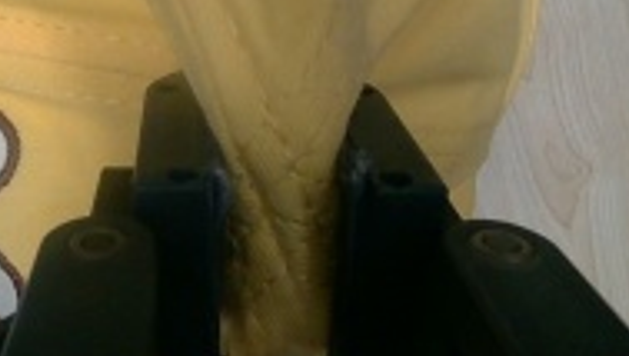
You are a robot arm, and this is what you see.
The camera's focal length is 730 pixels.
What's the depth of point (138,18) in this frame?
1. 9.9 centimetres
2. 5.9 centimetres
-> 1
Distance from the yellow hat at (31,18) to point (138,18)?
1. 15.8 centimetres
2. 3.5 centimetres
3. 1.6 centimetres
4. 7.4 centimetres
-> 3
Between the yellow hat at (31,18) and point (58,331), which is nearer the lens?
1. point (58,331)
2. the yellow hat at (31,18)
-> 1
